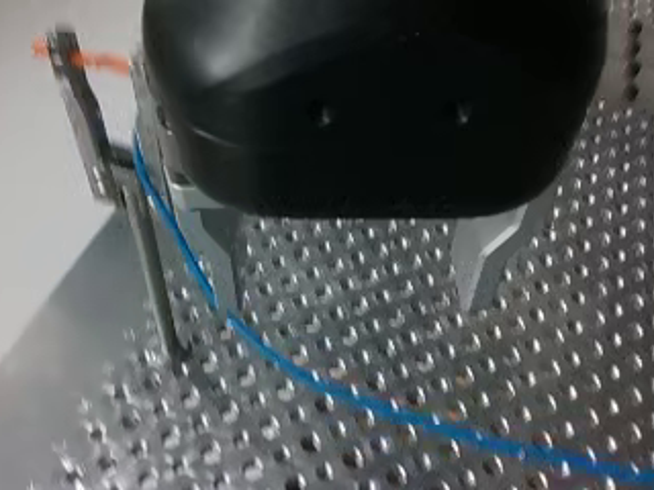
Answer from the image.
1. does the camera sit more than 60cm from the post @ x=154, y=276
no
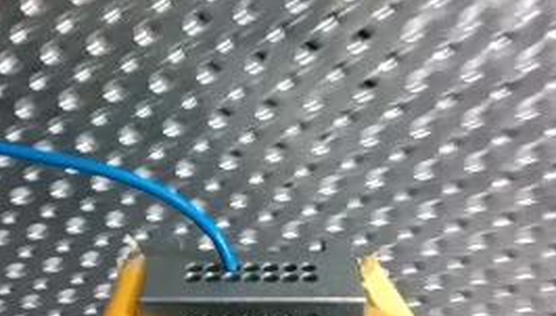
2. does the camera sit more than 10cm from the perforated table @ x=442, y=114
yes
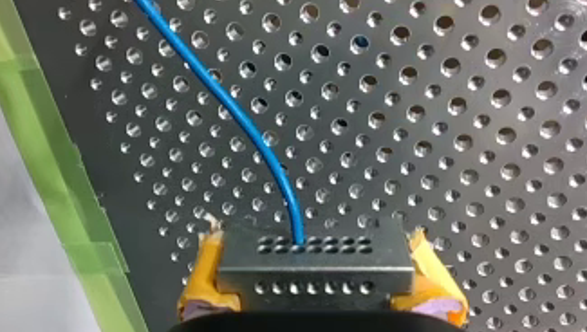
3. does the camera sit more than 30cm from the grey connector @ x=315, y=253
no
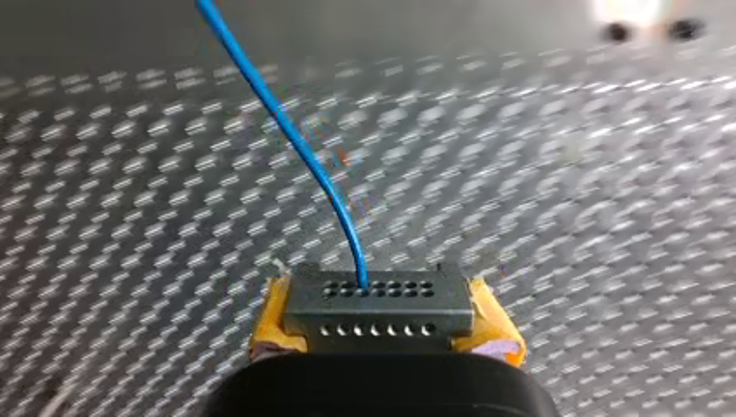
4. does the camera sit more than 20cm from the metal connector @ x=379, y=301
no
